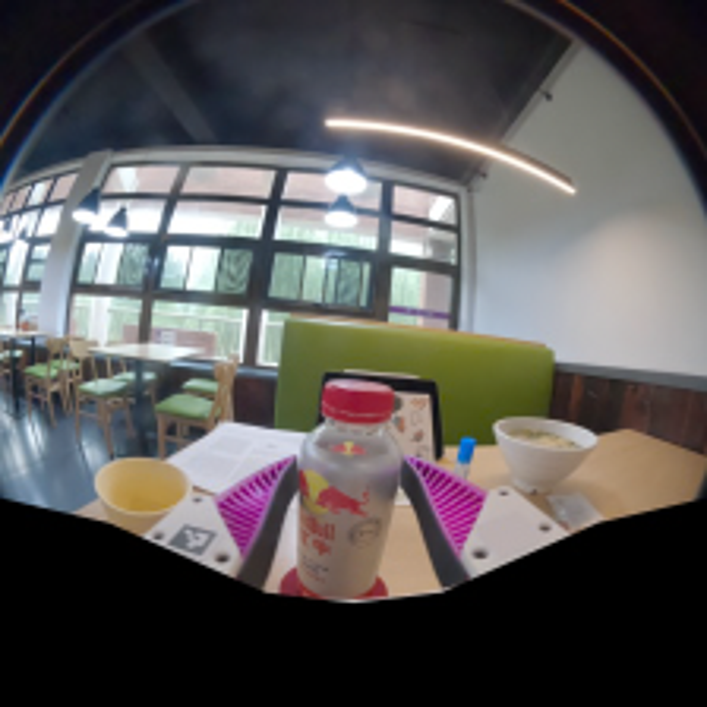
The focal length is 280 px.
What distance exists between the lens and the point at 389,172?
261.9cm

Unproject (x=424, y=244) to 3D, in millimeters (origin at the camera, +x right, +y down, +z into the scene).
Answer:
(770, -1194, 2842)

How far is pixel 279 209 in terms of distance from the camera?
2645 millimetres

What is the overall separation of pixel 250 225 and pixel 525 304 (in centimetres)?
273.6

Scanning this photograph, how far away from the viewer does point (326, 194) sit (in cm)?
269.8

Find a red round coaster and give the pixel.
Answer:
[288,582]

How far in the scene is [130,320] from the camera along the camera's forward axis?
2.32 metres

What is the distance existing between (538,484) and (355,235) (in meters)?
2.87

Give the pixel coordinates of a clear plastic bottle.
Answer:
(351, 497)

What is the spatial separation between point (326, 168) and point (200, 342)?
2405 mm

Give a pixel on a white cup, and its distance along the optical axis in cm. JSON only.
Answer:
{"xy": [544, 449], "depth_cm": 28.2}

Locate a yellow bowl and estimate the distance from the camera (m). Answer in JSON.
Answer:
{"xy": [140, 487], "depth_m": 0.172}

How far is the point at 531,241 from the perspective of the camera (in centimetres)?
160.1

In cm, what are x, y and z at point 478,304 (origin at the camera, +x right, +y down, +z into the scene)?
(124.5, -48.0, 257.6)

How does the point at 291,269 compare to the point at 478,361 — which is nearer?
the point at 478,361

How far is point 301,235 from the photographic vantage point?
2.71 m

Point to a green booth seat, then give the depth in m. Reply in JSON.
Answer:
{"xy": [475, 377], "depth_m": 1.078}

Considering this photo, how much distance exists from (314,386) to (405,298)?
79.13 inches

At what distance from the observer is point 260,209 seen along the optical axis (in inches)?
102.73

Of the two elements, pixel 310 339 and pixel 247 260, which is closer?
pixel 310 339

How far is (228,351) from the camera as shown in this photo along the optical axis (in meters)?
2.71

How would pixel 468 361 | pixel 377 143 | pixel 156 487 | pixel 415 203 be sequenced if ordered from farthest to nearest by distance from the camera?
pixel 415 203 > pixel 377 143 > pixel 468 361 > pixel 156 487
